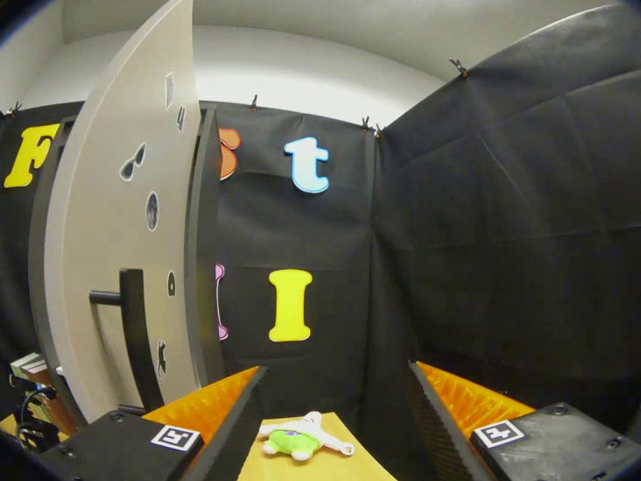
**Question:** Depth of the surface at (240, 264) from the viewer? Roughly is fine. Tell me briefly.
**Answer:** 0.97 m.

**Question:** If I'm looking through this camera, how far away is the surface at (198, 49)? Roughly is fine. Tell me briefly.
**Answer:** Depth: 1.04 m.

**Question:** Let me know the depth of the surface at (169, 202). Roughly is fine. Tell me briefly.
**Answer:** About 0.35 m.

